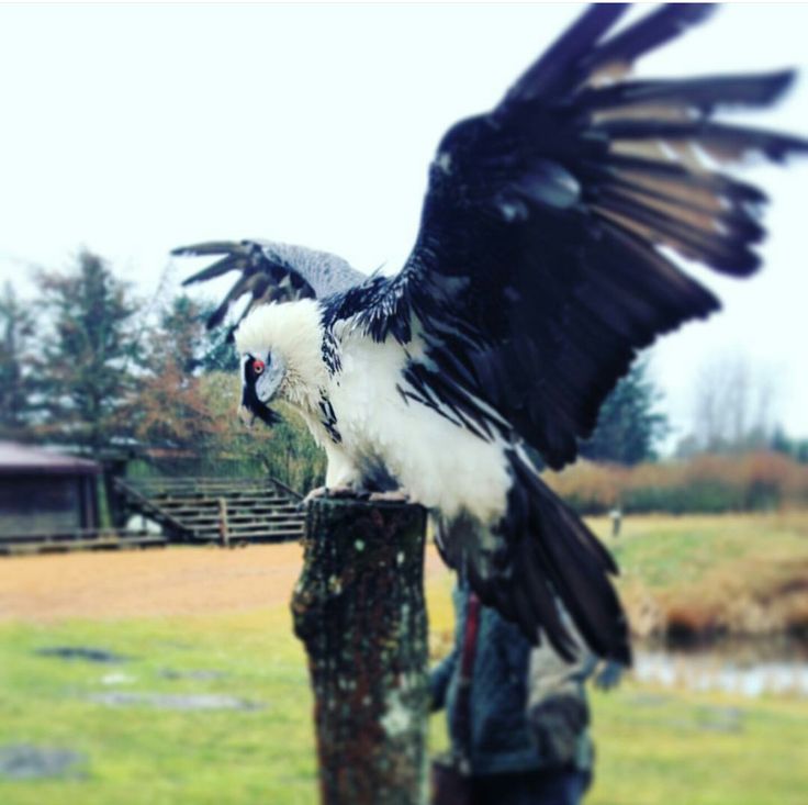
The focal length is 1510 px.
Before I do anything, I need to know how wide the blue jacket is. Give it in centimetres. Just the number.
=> 48
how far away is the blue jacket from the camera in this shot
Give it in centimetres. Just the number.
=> 470
